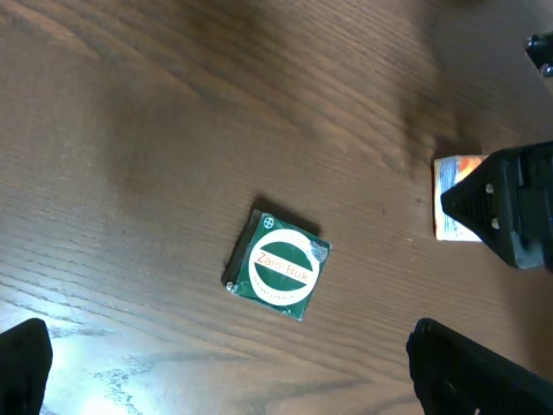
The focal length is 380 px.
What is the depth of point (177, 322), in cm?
27.4
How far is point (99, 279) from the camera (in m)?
0.257
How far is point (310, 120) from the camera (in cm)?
30.4
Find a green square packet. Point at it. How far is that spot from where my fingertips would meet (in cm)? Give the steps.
Where the fingertips would meet: pixel (222, 340), depth ≈ 9.5 cm
Green square packet: pixel (281, 254), depth ≈ 27.0 cm
Forward = object depth − fingertip depth = 27.0 − 9.5 = 17.5 cm
Right of the fingertips ≈ 4.1 cm
Down from the fingertips ≈ -0.1 cm
Straight-line distance = √(forward² + right² + down²) = √(17.5² + 4.1² + (-0.1)²) = 18.0 cm
